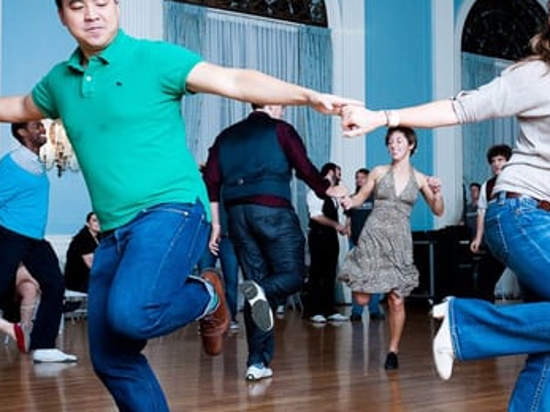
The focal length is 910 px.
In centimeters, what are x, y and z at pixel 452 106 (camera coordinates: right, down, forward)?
(42, -24, 215)

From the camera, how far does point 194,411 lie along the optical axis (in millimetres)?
3487

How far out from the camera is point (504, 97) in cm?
215

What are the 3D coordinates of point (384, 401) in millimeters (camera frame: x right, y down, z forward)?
(446, 799, 3671)

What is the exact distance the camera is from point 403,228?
4.78 m

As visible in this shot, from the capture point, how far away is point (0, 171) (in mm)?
4785

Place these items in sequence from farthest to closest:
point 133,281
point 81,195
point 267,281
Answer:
point 81,195 → point 267,281 → point 133,281

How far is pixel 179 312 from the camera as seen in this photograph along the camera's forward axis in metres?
2.21

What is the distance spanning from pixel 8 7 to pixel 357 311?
4194mm

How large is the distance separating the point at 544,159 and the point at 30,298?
202 inches

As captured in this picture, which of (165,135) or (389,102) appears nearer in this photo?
(165,135)

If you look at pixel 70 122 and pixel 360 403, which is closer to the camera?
pixel 70 122

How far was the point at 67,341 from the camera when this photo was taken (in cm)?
649

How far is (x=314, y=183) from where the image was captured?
167 inches

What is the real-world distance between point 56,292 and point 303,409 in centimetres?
216

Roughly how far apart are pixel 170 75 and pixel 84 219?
6.65 metres

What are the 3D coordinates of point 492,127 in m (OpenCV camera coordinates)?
(2.84, -1.03, 11.74)

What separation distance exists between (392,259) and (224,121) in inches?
198

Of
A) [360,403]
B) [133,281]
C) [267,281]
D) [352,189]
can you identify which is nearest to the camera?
[133,281]

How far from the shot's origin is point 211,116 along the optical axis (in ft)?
31.0

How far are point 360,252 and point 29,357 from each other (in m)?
2.14

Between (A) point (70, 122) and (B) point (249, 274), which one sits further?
(B) point (249, 274)

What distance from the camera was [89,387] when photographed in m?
4.19
